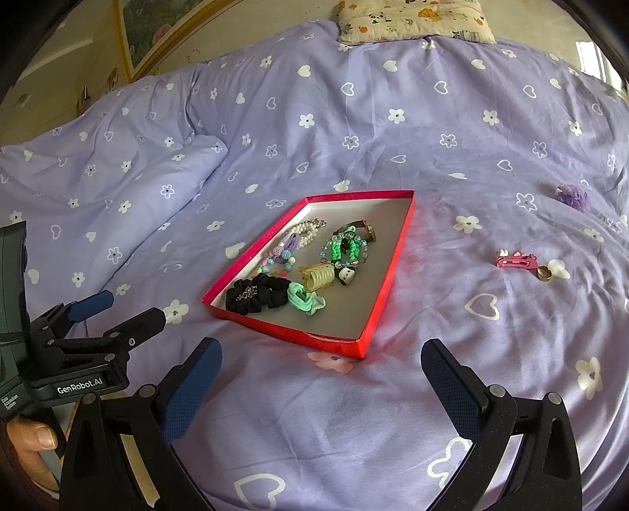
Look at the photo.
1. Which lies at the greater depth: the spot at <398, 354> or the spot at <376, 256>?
spot at <376, 256>
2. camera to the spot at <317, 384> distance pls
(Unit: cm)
15.4
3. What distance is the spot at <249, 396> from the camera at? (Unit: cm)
15.4
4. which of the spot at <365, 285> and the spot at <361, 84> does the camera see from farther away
spot at <361, 84>
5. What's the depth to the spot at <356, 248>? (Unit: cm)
28.7
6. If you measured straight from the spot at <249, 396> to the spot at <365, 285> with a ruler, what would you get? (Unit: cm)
16.1
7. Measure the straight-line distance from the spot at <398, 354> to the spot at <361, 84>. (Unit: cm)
61.2
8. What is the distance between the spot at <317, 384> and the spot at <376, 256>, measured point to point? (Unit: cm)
17.9
